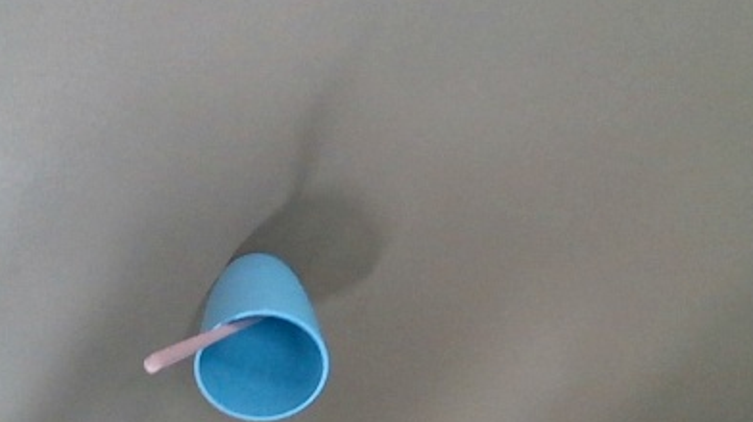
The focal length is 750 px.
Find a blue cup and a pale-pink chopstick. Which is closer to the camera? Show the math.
Blue cup: pixel (262, 375), depth ≈ 48.8 cm
Pale-pink chopstick: pixel (202, 340), depth ≈ 38.4 cm
Comparison: 38.4 < 48.8
Answer: pale-pink chopstick
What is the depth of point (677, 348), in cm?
58.2
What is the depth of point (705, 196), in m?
0.527
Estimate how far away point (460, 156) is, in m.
0.499
